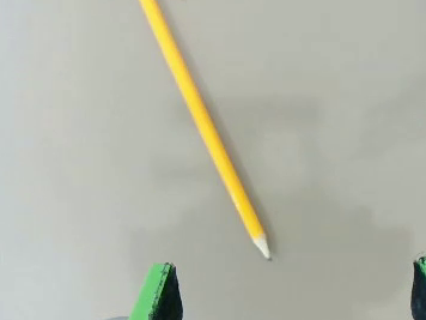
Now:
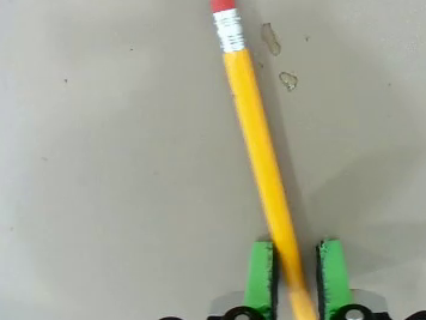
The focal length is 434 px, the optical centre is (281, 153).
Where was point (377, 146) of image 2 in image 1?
[237, 18]
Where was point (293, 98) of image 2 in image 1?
[183, 5]
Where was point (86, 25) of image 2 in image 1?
[74, 2]
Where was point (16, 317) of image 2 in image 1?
[36, 238]
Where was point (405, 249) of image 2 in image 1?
[282, 86]
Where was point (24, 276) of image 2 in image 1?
[41, 191]
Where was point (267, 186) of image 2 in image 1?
[175, 55]
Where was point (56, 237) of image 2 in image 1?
[62, 146]
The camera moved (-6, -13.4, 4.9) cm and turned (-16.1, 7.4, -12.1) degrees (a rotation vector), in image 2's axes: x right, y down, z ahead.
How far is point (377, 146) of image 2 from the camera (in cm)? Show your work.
Match in image 1: (237, 18)
Lens distortion: too large to triangulate
Depth ≈ 14.1 cm
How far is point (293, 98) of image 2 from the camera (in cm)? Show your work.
Match in image 1: (183, 5)
Lens distortion: too large to triangulate
Depth ≈ 13.6 cm
